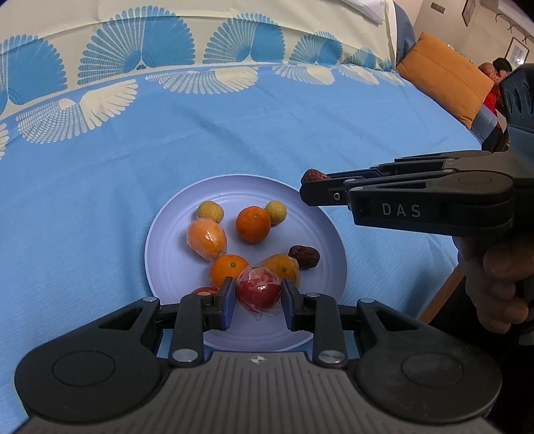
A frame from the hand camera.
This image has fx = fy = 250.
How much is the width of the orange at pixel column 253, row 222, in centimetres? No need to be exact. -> 4 cm
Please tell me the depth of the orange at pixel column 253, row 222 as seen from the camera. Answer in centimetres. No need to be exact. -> 25 cm
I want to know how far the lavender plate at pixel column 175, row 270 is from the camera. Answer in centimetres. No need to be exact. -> 22 cm
